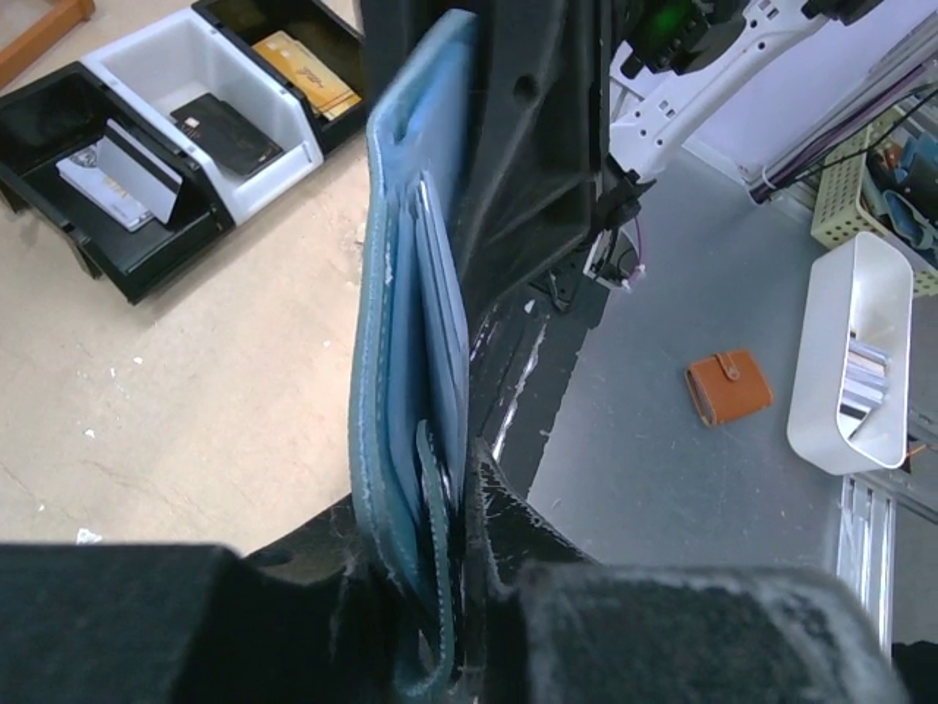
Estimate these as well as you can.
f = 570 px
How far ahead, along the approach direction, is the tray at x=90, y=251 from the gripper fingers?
Approx. 0.286 metres.

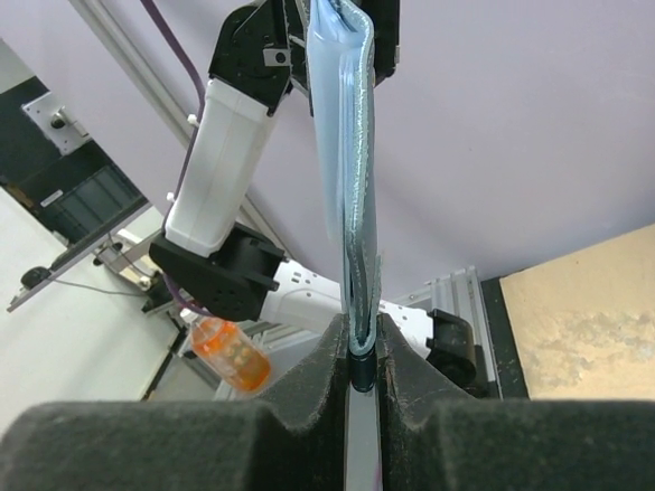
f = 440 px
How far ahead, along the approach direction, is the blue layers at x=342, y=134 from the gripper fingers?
Approx. 0.031 metres.

